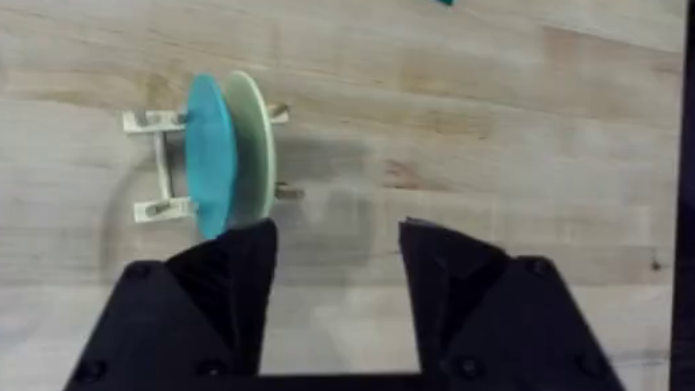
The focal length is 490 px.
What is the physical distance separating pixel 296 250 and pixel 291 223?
24 millimetres

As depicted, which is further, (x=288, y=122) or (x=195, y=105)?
(x=288, y=122)

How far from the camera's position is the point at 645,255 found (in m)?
0.570

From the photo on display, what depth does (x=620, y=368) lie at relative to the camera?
556 millimetres

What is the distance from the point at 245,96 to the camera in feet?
1.036

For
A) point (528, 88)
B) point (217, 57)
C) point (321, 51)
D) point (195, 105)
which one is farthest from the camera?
point (528, 88)

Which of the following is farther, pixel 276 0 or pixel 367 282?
pixel 367 282

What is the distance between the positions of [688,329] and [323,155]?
1958 mm

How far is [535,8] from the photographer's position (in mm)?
512

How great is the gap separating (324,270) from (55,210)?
0.216m

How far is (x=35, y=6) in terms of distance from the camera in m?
0.350

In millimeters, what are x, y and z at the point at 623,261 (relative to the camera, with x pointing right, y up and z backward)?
(307, -74, -557)

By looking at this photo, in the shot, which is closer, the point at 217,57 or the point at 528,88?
the point at 217,57

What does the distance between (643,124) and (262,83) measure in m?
0.436

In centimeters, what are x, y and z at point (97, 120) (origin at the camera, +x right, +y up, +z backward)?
(-18.9, 5.7, -36.6)

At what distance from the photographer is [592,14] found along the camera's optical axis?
0.539 meters

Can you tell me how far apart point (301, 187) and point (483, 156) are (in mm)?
189

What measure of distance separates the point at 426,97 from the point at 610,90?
23.2 cm

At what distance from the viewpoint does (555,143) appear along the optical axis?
0.523m

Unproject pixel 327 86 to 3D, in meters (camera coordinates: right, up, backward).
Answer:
(-0.018, 0.096, -0.431)

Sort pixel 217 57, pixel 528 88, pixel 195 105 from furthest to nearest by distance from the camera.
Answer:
pixel 528 88 → pixel 217 57 → pixel 195 105

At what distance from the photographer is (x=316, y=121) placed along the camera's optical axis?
16.85 inches

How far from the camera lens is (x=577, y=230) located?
53.4cm
